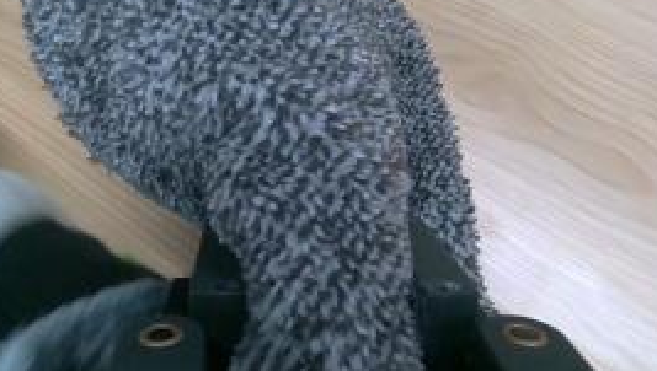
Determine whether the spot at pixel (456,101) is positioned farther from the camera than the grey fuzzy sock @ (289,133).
yes
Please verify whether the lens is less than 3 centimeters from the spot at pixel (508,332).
no
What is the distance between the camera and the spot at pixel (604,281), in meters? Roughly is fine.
0.17 meters
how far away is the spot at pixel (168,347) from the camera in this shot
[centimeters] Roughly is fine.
7 centimeters
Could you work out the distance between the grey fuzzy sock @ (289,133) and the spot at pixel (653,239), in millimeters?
139 millimeters
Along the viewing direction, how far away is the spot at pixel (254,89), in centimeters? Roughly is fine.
8 centimeters
